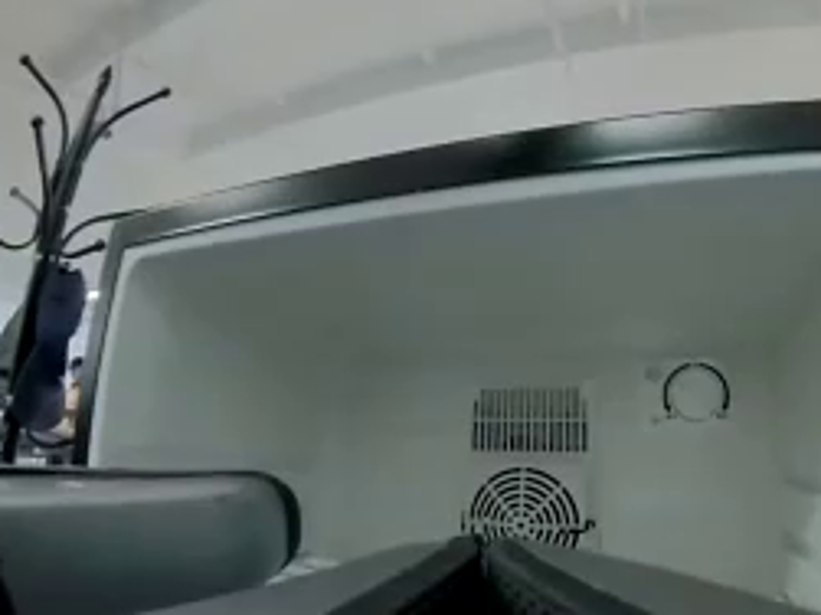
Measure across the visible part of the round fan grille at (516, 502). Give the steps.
Real size ≈ 7.5 cm
Opposite edges: (476, 496), (580, 512)
Size in the image = √((580 − 476)² + (512 − 496)²) = 105 px
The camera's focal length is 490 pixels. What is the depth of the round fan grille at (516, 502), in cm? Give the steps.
Depth = focal length × real size ÷ size in the image = 490 × 7.5 ÷ 105 = 35.0 cm
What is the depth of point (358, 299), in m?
0.285
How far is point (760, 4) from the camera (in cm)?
280.4
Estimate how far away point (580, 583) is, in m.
0.081
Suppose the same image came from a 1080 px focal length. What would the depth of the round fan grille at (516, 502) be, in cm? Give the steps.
Depth = focal length × real size ÷ size in the image = 1080 × 7.5 ÷ 105 = 77.1 cm
